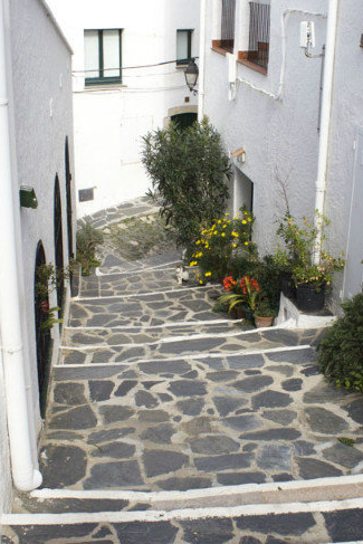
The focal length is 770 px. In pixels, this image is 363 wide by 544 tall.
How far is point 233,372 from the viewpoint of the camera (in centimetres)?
777

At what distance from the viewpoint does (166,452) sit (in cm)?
620

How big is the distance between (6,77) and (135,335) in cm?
649

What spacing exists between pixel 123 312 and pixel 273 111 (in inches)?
152

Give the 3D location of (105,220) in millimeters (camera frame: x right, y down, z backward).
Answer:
(-1892, -1279, -19330)

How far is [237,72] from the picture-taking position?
1344 cm

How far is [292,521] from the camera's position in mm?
4786

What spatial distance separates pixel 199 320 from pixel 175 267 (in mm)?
3809

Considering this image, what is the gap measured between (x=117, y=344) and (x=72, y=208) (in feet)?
16.8

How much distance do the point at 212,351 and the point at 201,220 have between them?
5.80m

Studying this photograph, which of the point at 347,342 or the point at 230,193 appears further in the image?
the point at 230,193

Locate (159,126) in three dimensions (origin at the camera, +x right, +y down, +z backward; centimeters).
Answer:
(-59, -390, -2079)

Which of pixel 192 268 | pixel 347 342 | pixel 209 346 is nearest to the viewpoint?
pixel 347 342

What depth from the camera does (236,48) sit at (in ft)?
44.0

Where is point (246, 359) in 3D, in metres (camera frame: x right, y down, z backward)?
(0.69, 0.93, -8.10)

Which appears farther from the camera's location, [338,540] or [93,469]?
[93,469]

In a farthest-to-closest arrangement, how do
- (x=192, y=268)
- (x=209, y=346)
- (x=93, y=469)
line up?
(x=192, y=268) → (x=209, y=346) → (x=93, y=469)

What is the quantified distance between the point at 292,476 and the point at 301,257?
12.9 feet

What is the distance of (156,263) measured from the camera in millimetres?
15748

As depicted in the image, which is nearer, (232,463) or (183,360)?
(232,463)

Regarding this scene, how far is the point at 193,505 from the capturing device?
17.2 feet

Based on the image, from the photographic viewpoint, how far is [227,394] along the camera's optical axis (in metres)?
7.27

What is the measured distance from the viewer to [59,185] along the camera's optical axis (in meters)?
10.8
